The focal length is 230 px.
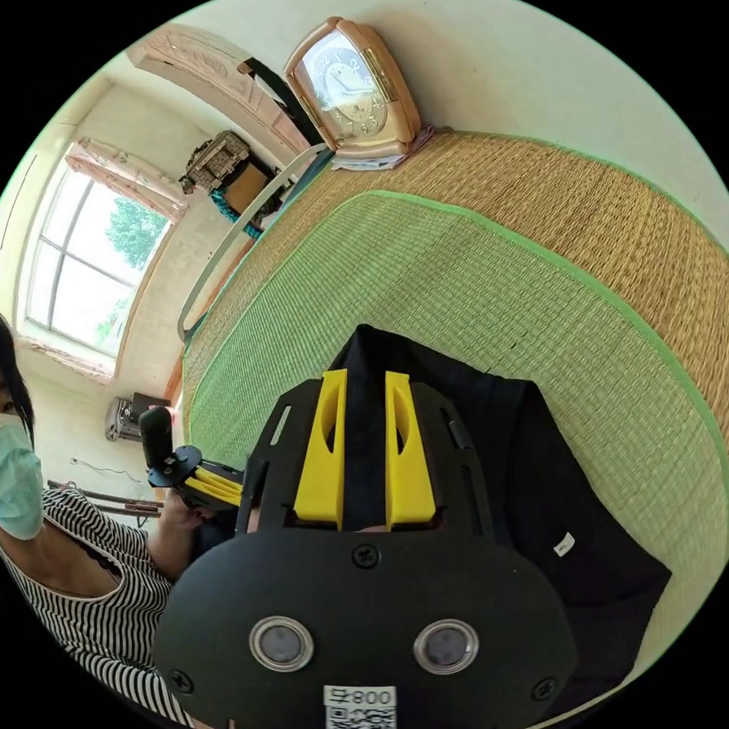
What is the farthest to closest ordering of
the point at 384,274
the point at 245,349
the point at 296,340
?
1. the point at 245,349
2. the point at 296,340
3. the point at 384,274

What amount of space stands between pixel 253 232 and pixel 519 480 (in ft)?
7.189

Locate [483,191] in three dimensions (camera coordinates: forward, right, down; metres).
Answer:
(0.205, 0.139, -0.207)

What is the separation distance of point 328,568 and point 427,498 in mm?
35

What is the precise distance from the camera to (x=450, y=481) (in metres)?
0.064

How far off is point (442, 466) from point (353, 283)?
253 mm

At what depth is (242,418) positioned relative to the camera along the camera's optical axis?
32.9 cm

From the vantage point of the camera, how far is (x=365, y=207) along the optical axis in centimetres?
33.2

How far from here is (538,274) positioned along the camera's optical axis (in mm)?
149

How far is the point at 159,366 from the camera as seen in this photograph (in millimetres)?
2387

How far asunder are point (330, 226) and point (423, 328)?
11.81 inches

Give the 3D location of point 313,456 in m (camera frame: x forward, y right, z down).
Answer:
(0.072, -0.017, 0.031)

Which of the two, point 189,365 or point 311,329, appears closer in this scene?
point 311,329

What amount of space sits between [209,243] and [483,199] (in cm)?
272.2

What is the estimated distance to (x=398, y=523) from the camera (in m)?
0.056

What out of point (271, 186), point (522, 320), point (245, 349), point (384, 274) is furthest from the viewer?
point (271, 186)

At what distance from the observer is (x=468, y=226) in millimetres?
203

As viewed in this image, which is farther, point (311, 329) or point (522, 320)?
point (311, 329)

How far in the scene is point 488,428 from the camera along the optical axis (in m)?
0.132

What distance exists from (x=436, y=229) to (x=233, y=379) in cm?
40.3

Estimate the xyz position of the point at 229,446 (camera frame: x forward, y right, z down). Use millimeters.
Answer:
(325, -226, 133)

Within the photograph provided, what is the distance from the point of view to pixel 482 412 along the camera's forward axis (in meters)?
0.136
